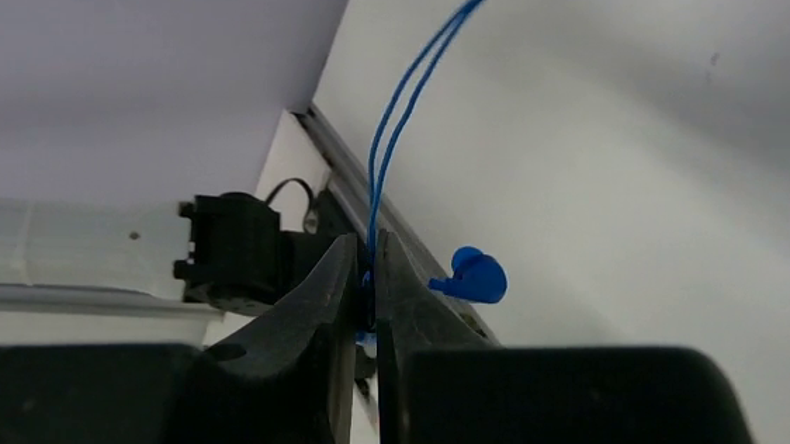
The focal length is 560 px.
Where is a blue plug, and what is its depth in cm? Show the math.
Position in the image: (473, 280)
Edge pixels: (463, 299), (479, 250)
Apparent span = √((479 - 463)² + (299 - 250)²) = 52 px
Real span ≈ 1.5 cm
Distance from the camera = focal length × real span / apparent span = 560 × 1.5 / 52 = 16.2 cm
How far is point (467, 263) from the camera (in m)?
0.16
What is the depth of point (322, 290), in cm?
10.1
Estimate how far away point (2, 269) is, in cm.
36.2
